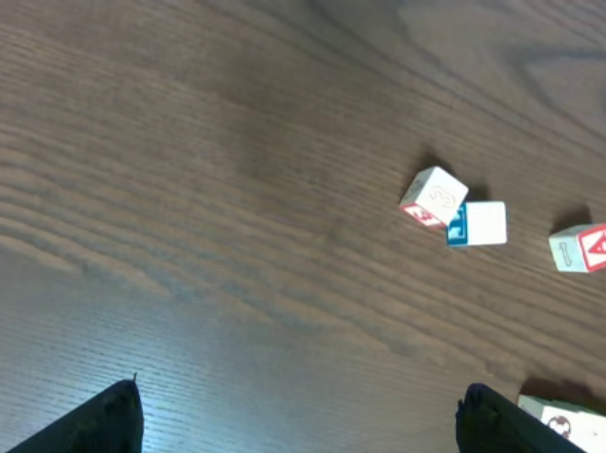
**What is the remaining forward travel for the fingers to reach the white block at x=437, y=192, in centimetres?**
22.2 centimetres.

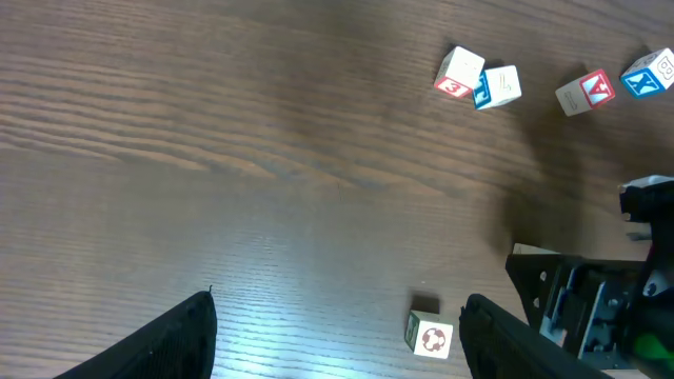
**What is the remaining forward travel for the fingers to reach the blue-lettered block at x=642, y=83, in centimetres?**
28.0 centimetres.

